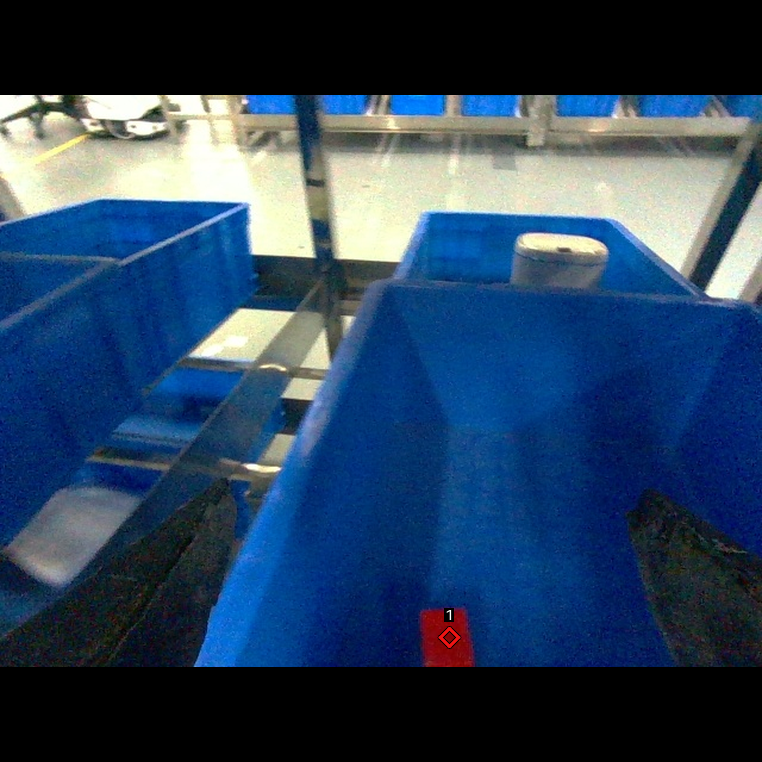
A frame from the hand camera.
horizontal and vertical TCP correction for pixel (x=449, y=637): 29 millimeters right, 224 millimeters down
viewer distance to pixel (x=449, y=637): 309 millimeters
